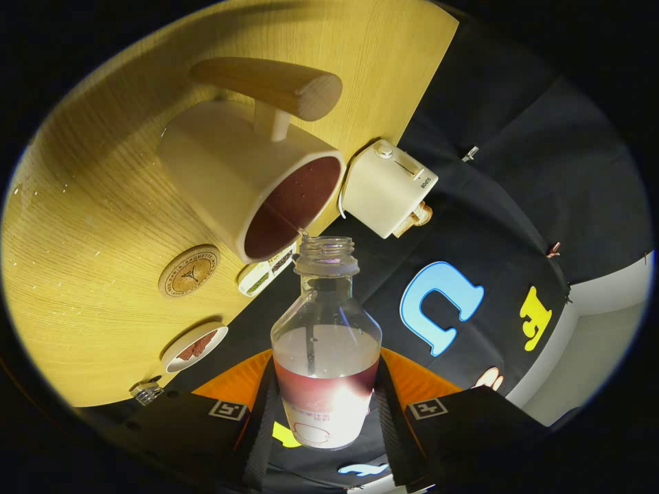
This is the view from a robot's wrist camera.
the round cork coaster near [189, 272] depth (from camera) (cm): 23.9
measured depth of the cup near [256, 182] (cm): 10.0
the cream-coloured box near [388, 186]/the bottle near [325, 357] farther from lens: cream-coloured box
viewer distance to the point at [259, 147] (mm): 108
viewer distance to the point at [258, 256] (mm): 133
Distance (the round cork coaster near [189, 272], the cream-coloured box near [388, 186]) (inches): 14.3
